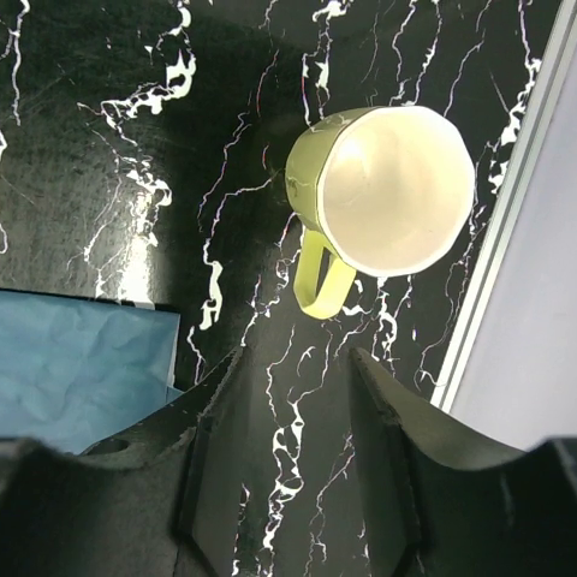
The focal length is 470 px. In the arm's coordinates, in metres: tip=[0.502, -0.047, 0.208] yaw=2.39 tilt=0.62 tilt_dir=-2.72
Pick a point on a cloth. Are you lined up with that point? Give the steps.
Cloth: pixel (63, 372)
Where the gripper would land if lowered straight down: (226, 239)
Error right in the image ≈ -0.119 m
Error up in the image ≈ -0.087 m
Image right, in the arm's axes = (cos(yaw), sin(yaw)) = (cos(2.39), sin(2.39)) = (-0.731, 0.683)
Image up, in the arm's axes = (-sin(yaw), cos(yaw)) = (-0.683, -0.731)
Move = error right × image right + error up × image up = -0.119 × (-0.731, 0.683) + (-0.087) × (-0.683, -0.731) = (0.146, -0.018) m
New position = tip + move = (0.502, -0.047) + (0.146, -0.018) = (0.648, -0.065) m
Distance to move = √(0.146² + (-0.018)²) = 0.147 m
Lined up (within 0.02 m)? 0.147 ≥ 0.02, so no
